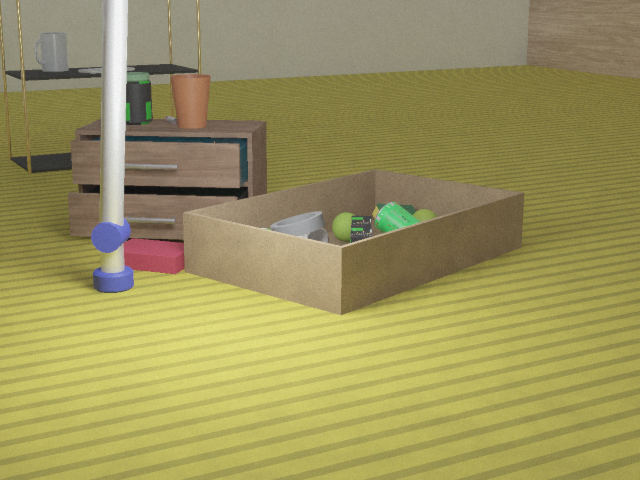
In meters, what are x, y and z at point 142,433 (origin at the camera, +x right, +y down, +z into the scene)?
(-0.227, 0.247, 1.329)

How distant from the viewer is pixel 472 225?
2.06 metres

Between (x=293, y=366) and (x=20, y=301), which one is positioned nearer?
(x=293, y=366)

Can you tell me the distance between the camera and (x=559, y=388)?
1.47 metres

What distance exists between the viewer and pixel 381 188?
7.981 ft

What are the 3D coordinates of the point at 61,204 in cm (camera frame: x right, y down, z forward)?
(-65.2, -9.0, 262.4)

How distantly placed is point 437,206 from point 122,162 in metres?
0.78

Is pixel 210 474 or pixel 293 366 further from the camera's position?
pixel 293 366

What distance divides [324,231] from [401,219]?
0.16 m

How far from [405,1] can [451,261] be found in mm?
4208

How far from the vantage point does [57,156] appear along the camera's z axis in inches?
128.07

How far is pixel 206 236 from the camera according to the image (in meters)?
1.98

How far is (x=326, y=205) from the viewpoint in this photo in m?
2.32

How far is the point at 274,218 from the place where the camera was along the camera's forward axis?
219.6 cm

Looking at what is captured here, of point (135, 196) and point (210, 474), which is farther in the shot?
point (135, 196)

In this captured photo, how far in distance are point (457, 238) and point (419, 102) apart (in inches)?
106.46

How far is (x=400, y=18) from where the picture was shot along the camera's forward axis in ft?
19.64
